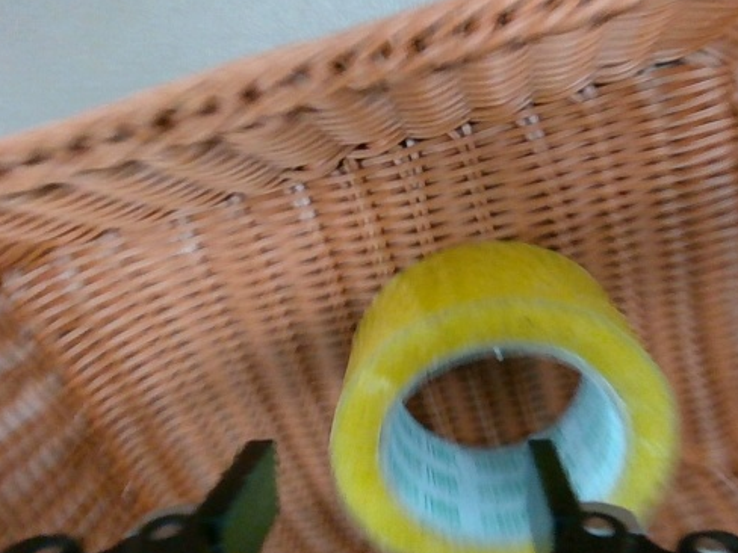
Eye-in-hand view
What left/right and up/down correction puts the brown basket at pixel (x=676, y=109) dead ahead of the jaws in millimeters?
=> right 94 mm, up 105 mm
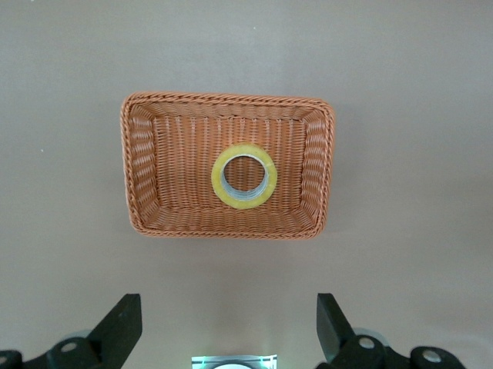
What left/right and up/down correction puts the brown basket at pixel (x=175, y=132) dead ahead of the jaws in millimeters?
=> left 122 mm, up 128 mm
